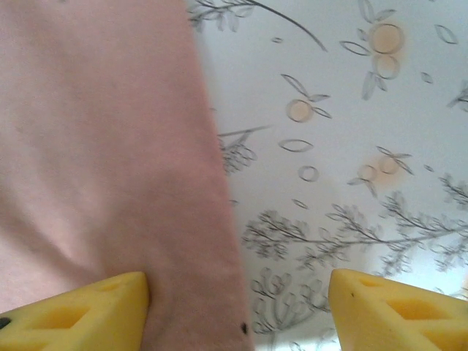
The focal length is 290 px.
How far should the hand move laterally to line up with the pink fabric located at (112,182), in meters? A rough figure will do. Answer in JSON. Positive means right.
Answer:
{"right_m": -0.04}
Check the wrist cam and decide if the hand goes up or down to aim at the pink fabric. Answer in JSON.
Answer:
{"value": "up"}
